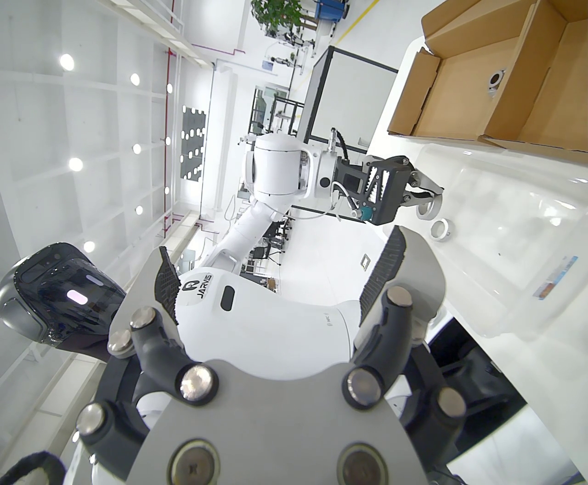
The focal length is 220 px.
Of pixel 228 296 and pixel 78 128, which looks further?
pixel 78 128

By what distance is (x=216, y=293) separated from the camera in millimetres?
433

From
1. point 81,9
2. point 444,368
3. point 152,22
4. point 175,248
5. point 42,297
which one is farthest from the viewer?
point 175,248

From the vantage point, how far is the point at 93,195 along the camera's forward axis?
394.1cm

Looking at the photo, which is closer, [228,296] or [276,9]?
[228,296]

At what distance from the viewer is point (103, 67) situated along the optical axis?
3.472 metres

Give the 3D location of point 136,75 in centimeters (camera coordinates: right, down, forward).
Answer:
(-288.7, -321.5, 421.8)

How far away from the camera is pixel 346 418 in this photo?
0.051m

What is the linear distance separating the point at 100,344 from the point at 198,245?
6.073 metres

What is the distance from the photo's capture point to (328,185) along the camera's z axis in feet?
1.053

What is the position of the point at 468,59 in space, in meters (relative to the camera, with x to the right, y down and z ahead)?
(0.421, -0.397, 0.441)

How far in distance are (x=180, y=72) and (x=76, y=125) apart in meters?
3.060

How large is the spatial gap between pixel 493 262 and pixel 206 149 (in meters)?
6.562

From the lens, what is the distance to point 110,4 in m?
3.024

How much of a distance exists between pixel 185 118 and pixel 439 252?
6735 millimetres

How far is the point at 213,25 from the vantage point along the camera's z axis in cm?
470.3

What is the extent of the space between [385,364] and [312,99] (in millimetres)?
1192

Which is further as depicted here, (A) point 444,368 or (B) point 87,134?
(B) point 87,134

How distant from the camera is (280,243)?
5024 millimetres

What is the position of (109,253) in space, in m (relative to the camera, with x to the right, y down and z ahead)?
(-3.612, 0.362, 4.579)

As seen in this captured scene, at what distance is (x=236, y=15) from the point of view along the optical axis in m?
4.554

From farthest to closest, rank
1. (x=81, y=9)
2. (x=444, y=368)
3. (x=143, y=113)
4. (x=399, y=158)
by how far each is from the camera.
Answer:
1. (x=143, y=113)
2. (x=81, y=9)
3. (x=444, y=368)
4. (x=399, y=158)

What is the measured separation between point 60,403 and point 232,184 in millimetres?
5522
